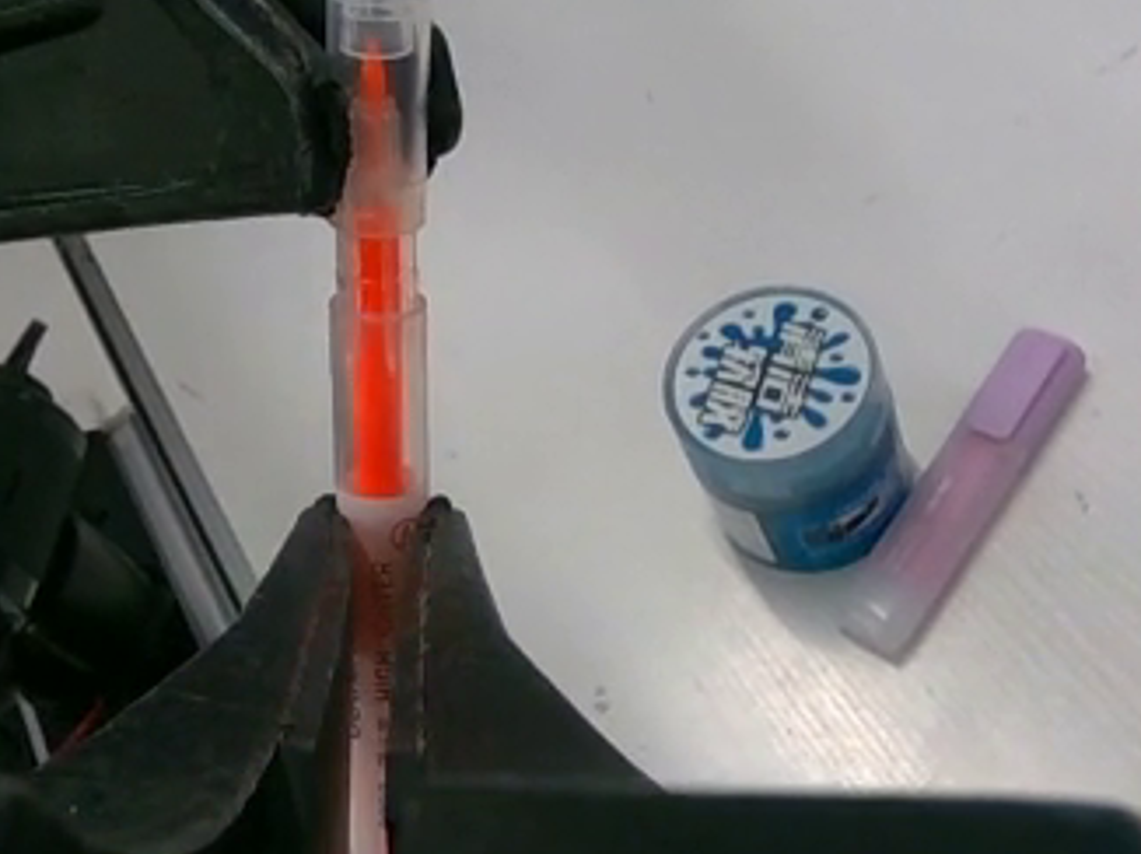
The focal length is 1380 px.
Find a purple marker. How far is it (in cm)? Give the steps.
Pixel: (1013, 418)
Endpoints: (861, 644), (1063, 342)
Apparent span = sqrt((1063 - 861)^2 + (644 - 342)^2) = 363 px
True span: about 11.6 cm
Depth = focal length * true span / apparent span = 1380 * 11.6 / 363 = 44.1 cm
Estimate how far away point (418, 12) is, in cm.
12.9
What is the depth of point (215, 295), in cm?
62.8
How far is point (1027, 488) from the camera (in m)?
0.426
